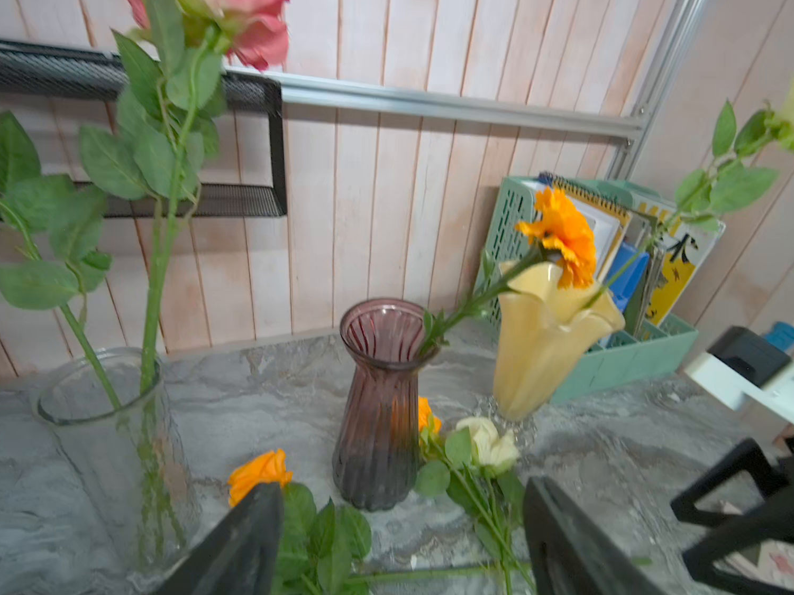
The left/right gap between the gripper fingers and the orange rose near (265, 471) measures 143mm left.
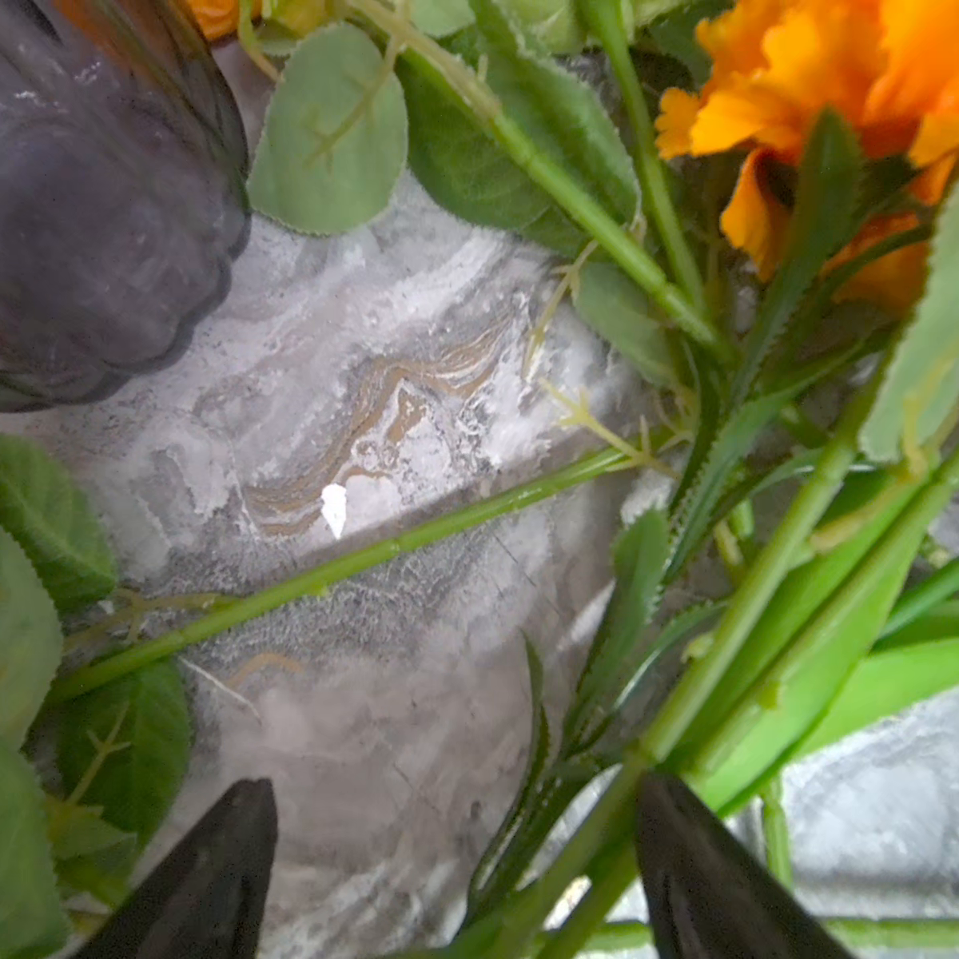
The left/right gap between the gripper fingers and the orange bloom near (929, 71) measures 67mm right.
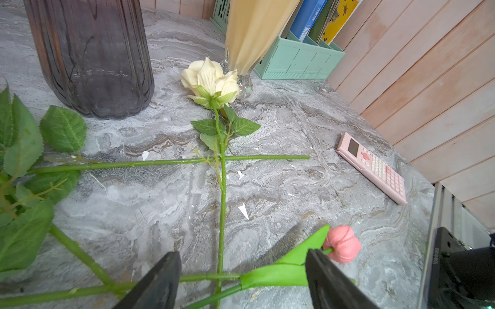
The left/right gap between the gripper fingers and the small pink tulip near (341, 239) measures 115mm right.
